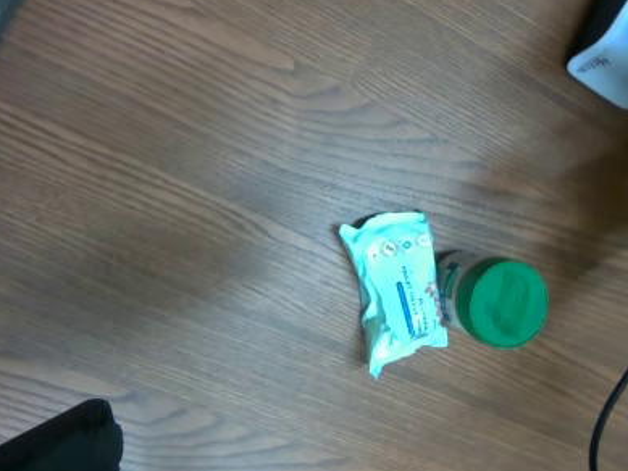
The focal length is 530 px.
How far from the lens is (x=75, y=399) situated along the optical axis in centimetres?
40.8

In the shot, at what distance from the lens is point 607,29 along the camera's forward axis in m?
0.405

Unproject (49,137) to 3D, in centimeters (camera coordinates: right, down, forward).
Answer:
(-18.7, -7.0, 39.8)

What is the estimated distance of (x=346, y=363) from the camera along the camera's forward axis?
439 mm

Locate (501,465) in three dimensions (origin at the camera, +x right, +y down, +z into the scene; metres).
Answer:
(0.175, 0.215, 0.467)

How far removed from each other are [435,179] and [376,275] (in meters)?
0.101

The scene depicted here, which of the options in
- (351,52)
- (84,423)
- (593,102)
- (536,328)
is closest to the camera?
(84,423)

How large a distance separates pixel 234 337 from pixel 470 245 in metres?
0.215

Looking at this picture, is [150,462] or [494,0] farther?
[494,0]

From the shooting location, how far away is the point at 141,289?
0.412m

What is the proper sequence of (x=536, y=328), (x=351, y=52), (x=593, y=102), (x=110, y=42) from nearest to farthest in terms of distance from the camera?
(x=536, y=328)
(x=110, y=42)
(x=351, y=52)
(x=593, y=102)

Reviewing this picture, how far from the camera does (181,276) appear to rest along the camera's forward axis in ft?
1.364

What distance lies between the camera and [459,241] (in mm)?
451

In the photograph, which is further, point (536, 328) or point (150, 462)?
point (150, 462)

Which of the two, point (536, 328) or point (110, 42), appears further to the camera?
point (110, 42)

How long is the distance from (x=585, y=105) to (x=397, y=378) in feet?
1.001

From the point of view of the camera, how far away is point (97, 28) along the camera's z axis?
40.0 centimetres

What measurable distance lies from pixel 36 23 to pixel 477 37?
341mm

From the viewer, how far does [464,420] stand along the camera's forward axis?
0.459m

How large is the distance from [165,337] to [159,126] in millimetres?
160

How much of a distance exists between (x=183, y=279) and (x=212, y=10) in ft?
0.678

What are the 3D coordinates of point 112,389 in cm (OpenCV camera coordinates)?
(-15.1, 11.7, 41.1)

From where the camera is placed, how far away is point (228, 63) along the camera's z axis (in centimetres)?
41.5
